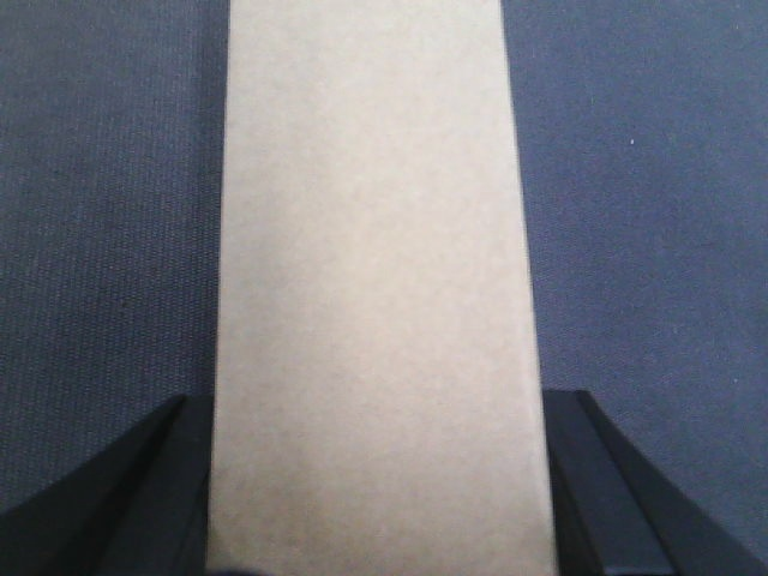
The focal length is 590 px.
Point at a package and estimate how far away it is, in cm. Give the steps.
Pixel: (373, 289)
Edges: (220, 288), (531, 288)
Size in the image = 531 - 220 = 311 px
Actual size ≈ 4.7 cm
Depth = focal length × actual size / size in the image = 590 × 4.7 / 311 = 8.9 cm
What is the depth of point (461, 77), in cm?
10.0
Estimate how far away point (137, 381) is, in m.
0.218
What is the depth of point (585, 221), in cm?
32.8
